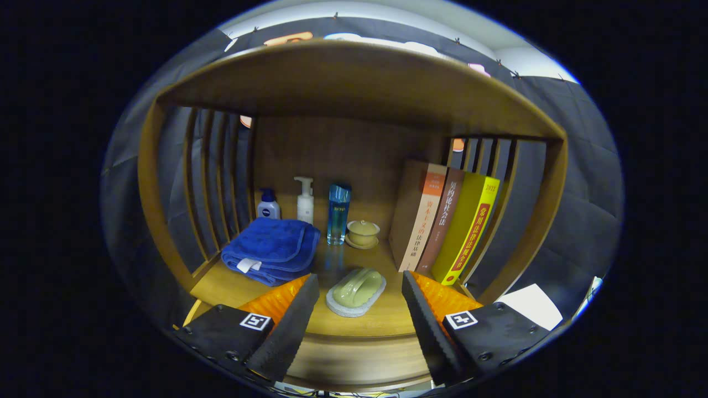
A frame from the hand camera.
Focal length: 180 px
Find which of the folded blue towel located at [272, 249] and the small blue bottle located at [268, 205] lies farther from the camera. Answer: the small blue bottle
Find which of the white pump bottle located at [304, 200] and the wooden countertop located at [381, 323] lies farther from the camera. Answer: the white pump bottle
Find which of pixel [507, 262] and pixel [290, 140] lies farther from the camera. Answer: pixel [290, 140]
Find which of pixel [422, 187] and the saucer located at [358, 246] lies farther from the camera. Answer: the saucer located at [358, 246]
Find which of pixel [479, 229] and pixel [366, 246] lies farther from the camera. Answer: pixel [366, 246]
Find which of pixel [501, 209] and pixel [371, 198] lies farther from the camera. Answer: pixel [371, 198]
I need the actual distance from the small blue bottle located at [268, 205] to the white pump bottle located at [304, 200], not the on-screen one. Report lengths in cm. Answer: 10.5 cm
